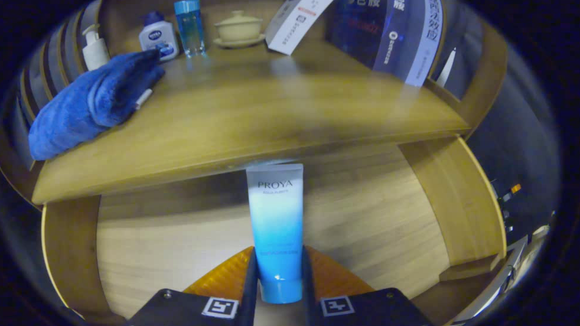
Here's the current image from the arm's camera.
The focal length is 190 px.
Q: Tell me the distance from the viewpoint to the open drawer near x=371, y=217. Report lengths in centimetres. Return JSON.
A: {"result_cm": 21.0}
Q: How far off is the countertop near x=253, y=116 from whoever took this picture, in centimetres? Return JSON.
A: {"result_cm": 13.0}
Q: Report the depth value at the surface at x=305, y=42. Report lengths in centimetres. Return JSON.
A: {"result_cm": 28.6}
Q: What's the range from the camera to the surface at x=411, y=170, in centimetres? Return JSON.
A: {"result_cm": 25.5}
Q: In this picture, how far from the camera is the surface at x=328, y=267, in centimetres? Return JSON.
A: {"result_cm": 10.1}
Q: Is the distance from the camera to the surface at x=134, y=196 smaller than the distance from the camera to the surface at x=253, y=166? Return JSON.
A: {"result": false}
